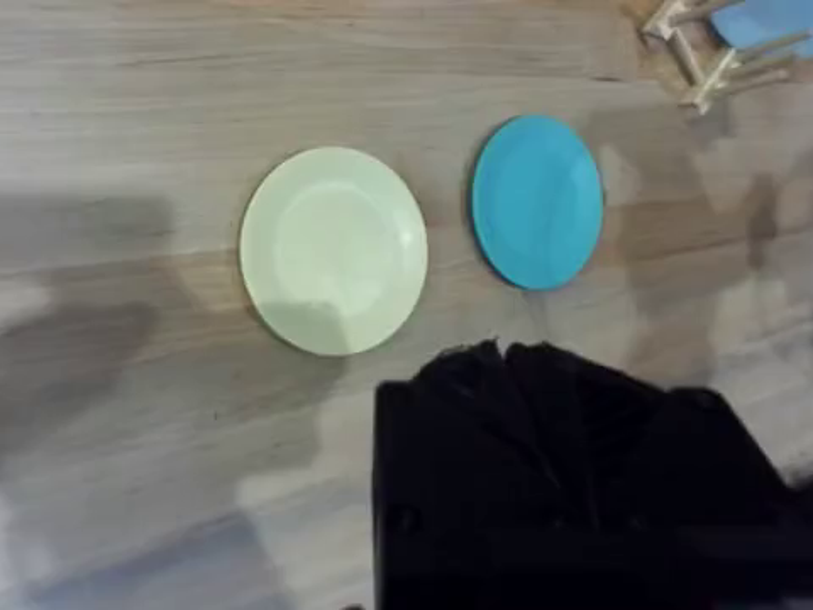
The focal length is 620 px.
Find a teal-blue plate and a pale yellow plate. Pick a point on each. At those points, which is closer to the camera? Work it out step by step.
Teal-blue plate: pixel (536, 200), depth ≈ 41.4 cm
Pale yellow plate: pixel (332, 249), depth ≈ 34.6 cm
Compare the depths: 34.6 < 41.4
Answer: pale yellow plate
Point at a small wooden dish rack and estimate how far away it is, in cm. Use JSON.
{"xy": [705, 61], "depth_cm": 49.4}
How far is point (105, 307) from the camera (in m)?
0.29
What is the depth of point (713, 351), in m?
0.52
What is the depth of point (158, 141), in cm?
30.2
